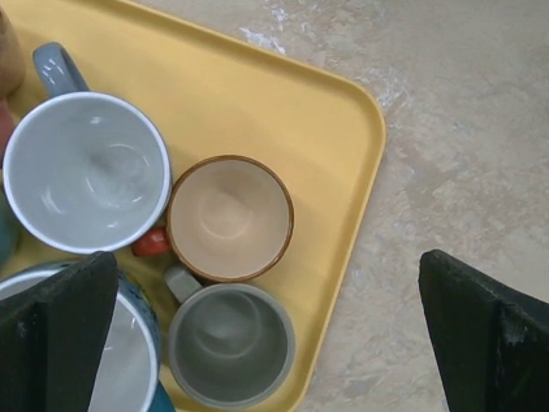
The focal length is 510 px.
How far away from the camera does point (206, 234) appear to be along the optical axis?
11.78 inches

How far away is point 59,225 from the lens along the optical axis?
0.739ft

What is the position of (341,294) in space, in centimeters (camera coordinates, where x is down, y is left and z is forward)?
(5.7, -4.3, 32.9)

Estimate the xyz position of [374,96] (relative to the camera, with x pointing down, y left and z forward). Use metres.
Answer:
(-0.069, -0.063, 0.323)

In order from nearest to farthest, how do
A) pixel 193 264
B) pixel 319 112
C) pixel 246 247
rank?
pixel 193 264 < pixel 246 247 < pixel 319 112

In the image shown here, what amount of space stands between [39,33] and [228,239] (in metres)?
0.161

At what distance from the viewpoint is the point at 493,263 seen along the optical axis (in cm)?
34.4

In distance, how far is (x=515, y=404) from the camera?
0.303 feet

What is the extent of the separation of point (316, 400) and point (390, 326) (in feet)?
0.224

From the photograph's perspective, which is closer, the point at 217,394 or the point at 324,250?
the point at 217,394

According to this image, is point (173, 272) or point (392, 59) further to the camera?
point (392, 59)

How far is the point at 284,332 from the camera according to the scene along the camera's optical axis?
0.894 ft

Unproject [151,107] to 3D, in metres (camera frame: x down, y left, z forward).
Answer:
(-0.058, 0.073, 0.301)

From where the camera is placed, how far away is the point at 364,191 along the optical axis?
318mm

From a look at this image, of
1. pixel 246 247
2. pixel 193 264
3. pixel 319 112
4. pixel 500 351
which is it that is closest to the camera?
pixel 500 351

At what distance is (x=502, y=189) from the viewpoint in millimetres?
341

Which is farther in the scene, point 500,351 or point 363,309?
point 363,309

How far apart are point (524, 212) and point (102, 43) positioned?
0.291 m

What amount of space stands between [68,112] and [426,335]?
25.8cm

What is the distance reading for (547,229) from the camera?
1.141ft

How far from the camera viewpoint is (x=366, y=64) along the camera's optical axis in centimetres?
32.2

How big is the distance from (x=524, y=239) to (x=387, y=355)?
0.122 meters
